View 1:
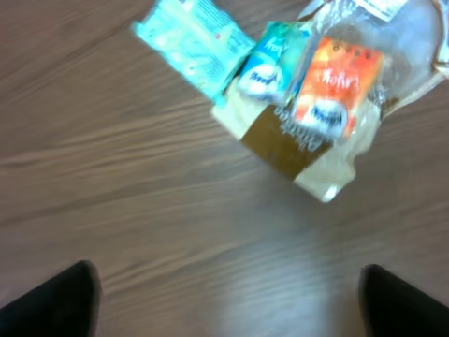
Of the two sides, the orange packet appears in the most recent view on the right.
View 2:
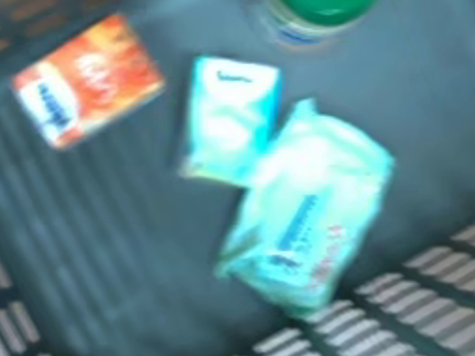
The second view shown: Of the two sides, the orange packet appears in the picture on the left.
